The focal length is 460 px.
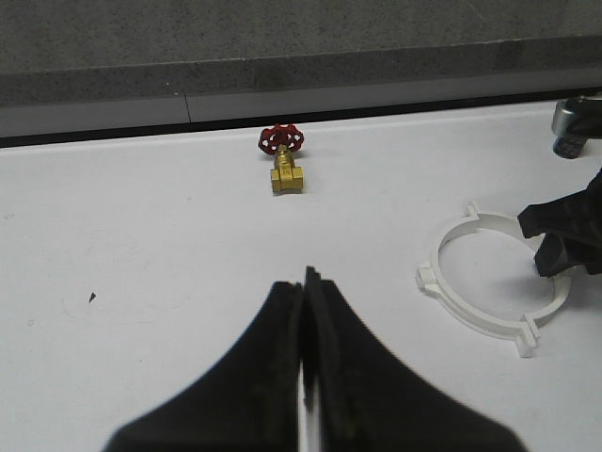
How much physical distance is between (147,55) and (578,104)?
42.3 centimetres

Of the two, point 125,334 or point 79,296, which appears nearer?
point 125,334

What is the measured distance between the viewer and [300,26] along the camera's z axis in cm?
55.7

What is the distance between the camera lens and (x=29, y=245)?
1.492ft

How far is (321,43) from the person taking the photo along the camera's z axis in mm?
530

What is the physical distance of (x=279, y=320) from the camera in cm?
9.6

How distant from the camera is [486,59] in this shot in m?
0.551

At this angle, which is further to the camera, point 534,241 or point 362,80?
point 362,80

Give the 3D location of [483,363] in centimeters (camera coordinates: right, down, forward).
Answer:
(14.3, 12.5, 36.7)

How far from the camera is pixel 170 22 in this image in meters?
0.565

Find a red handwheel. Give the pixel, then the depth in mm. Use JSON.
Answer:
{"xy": [281, 138], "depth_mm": 518}

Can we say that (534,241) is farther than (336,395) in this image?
Yes

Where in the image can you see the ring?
[425,280]

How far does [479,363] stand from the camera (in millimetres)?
368

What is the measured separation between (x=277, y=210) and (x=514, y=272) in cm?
23.5

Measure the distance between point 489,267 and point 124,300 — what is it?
33.3 centimetres

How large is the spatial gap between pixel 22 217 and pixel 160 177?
0.468ft

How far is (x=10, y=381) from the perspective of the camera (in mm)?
362

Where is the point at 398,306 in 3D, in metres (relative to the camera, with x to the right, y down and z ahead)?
(0.084, 0.089, 0.405)
